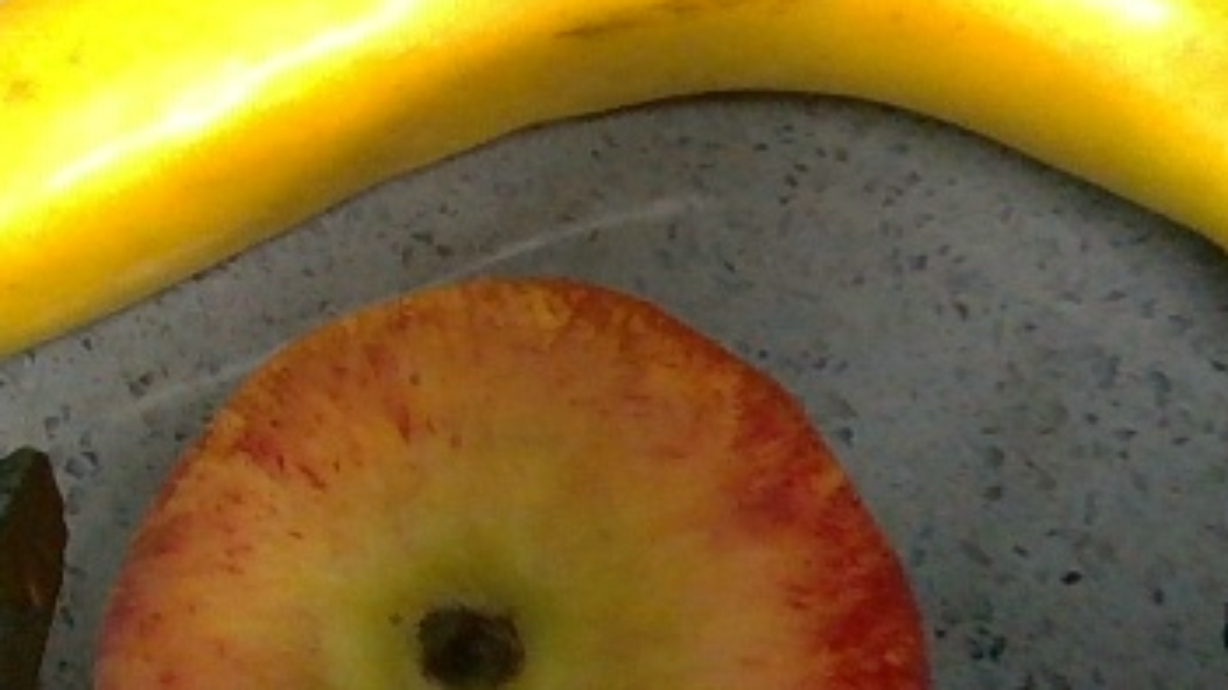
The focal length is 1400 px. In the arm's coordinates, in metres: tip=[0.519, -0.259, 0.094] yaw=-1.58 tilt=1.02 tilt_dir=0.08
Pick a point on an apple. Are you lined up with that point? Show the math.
Apple: pixel (509, 667)
Where the gripper would land if lowered vertically: (618, 472)
Offset right in the picture ≈ -0.008 m
Offset up in the picture ≈ -0.014 m
Picture right, in the arm's axes = (cos(yaw), sin(yaw)) = (cos(-1.58), sin(-1.58)) = (-0.009, -1.000)
Picture up, in the arm's axes = (-sin(yaw), cos(yaw)) = (1.000, -0.009)
Move = offset right * picture right + offset up * picture up = -0.008 * (-0.009, -1.000) + (-0.014) * (1.000, -0.009) = (-0.014, 0.008) m
Goal = tip + move = (0.519, -0.259) + (-0.014, 0.008) = (0.505, -0.251) m
Length of the move = sqrt((-0.014)^2 + 0.008^2) = 0.016 m
Lined up (within 0.02 m)? 0.016 < 0.02, so yes
